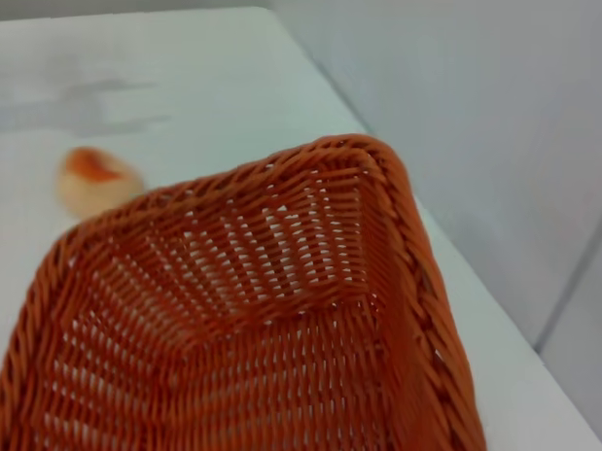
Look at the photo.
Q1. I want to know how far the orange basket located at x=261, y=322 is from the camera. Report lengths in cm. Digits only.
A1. 39.3

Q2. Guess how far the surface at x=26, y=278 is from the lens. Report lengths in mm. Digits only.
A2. 408

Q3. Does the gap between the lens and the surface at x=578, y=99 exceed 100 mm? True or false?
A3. true

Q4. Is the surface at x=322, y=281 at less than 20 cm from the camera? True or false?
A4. false

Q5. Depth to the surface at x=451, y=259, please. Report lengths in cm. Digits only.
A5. 46.4

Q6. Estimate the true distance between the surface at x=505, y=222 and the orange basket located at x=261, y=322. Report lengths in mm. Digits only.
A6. 179

